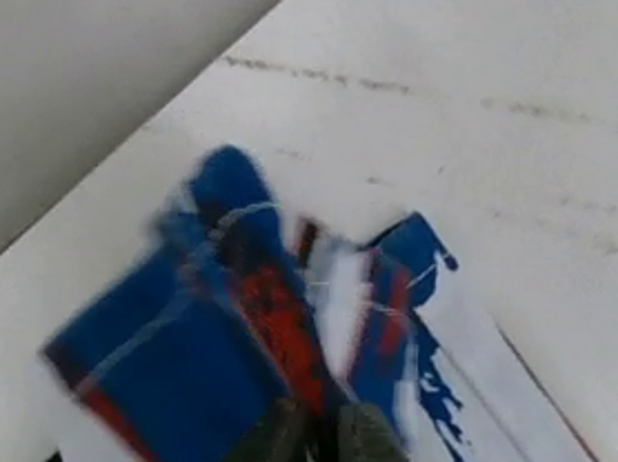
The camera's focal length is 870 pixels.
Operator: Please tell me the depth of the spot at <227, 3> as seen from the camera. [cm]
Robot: 27.2
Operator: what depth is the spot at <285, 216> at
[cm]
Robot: 25.3
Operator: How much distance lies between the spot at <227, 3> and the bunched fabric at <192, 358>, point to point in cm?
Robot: 12.5
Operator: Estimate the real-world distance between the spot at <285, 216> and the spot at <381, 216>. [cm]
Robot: 2.8
